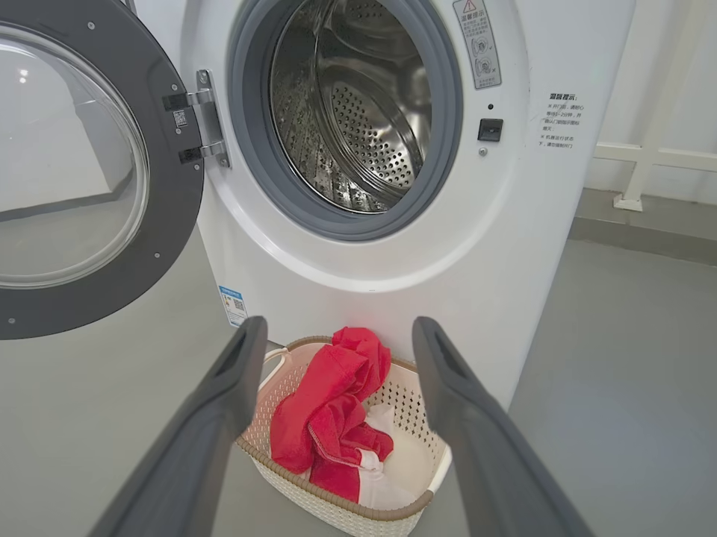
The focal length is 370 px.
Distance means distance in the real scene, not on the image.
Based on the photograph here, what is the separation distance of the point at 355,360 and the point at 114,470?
40.8 centimetres

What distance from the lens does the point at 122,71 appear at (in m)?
0.396

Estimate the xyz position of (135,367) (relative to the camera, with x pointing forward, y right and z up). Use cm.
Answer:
(68.0, -43.5, -19.4)

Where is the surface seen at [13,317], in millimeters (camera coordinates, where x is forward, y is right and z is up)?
(395, -411, -59)

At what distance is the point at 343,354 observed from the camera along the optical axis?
0.459 metres

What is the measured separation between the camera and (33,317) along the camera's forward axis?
41.1 centimetres

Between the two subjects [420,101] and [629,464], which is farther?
[420,101]

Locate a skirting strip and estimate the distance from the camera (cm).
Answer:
(687, 239), 88.4 cm

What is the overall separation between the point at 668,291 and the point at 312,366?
82.0 centimetres

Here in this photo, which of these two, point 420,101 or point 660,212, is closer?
point 420,101

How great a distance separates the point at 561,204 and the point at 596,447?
40.2 cm

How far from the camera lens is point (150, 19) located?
443mm

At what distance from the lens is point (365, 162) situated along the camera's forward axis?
0.750 meters

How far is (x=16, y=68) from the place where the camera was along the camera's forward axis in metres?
0.315

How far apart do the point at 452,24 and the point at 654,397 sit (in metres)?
0.645

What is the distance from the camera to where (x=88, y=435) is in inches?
21.88

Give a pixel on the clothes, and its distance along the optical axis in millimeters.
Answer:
(320, 418), 412 millimeters

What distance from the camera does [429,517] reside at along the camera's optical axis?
461mm

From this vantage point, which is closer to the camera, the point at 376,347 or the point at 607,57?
the point at 607,57
